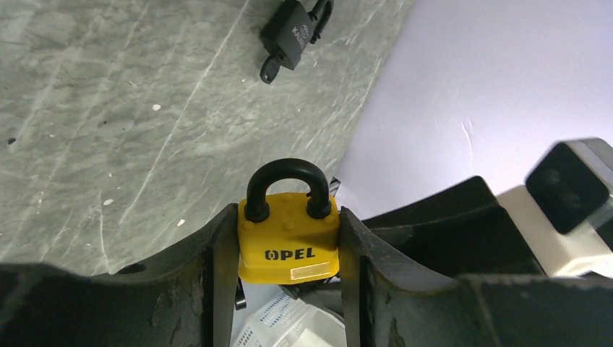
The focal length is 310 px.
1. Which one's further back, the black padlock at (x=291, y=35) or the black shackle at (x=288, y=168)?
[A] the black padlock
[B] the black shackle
A
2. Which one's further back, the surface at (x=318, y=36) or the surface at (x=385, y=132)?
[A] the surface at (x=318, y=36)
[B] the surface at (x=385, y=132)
B
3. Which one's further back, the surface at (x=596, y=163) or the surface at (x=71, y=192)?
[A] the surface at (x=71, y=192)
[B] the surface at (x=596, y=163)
A
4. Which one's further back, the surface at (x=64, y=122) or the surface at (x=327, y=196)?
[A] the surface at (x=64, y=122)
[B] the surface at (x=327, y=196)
A
